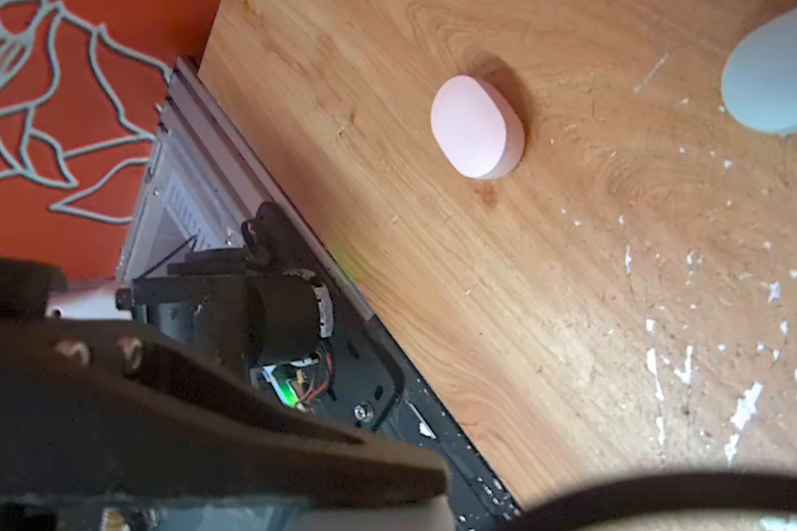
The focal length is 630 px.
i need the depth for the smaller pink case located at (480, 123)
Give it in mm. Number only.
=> 348
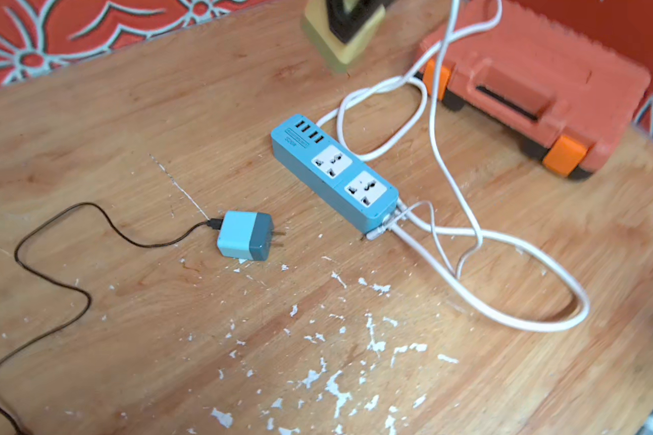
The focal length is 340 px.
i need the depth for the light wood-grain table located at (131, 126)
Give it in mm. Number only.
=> 411
